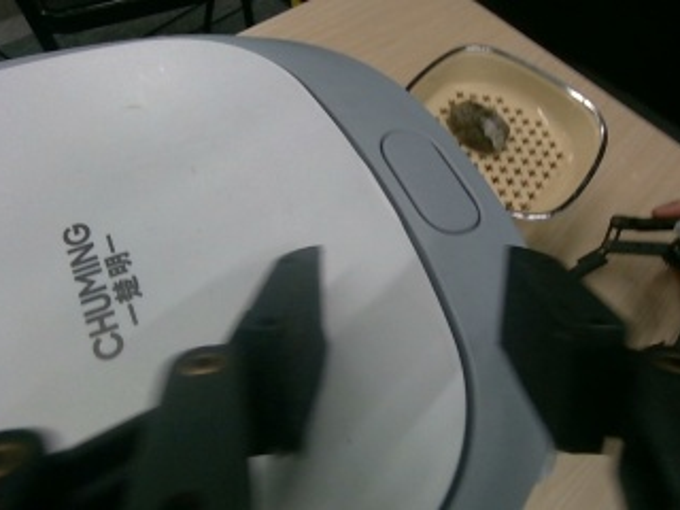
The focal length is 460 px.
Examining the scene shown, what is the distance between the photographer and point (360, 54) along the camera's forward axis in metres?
0.532

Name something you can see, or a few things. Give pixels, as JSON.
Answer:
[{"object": "lid", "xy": [132, 264]}, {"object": "push button", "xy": [430, 181]}]

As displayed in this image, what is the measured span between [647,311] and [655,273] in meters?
0.046

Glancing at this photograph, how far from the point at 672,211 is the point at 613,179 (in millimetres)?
142

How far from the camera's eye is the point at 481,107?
1.165 ft

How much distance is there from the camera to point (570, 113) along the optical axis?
34.9 cm

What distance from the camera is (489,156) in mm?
340

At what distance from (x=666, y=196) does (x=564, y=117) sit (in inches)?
8.67

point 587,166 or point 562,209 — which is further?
point 587,166

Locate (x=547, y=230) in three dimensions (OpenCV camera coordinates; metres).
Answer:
(0.204, -0.024, 0.439)

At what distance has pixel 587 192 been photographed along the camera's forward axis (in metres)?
0.468

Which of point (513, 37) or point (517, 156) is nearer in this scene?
point (517, 156)

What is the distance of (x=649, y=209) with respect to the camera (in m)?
0.465

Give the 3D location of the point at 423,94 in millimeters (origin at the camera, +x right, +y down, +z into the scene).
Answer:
(64, -122, 348)

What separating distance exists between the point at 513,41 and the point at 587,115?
28.9 centimetres

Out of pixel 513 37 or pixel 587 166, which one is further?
pixel 513 37

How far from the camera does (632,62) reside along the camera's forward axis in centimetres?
60.8

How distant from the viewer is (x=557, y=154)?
34.9cm
